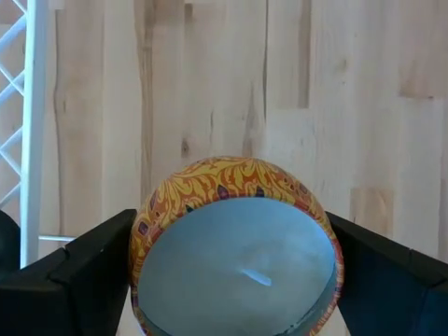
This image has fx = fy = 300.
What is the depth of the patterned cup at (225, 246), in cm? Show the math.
Real size ≈ 5.8 cm
Endpoints: (131, 246), (339, 246)
Size in the image = 339 - 131 = 208 px
Distance = focal length * real size / size in the image = 300 * 5.8 / 208 = 8.4 cm
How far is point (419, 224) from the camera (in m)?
0.317
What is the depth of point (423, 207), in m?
0.316
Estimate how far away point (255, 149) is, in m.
0.329
